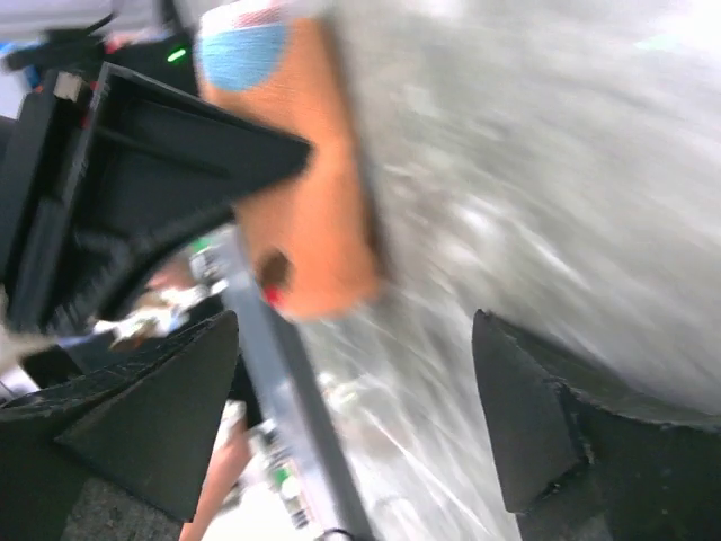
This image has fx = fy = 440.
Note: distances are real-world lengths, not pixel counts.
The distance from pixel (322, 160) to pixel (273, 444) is 86.9 cm.
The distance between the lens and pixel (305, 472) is 63.1 cm.
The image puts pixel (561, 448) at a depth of 8.0 cm.
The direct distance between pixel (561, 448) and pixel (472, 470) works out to 12.1 cm.
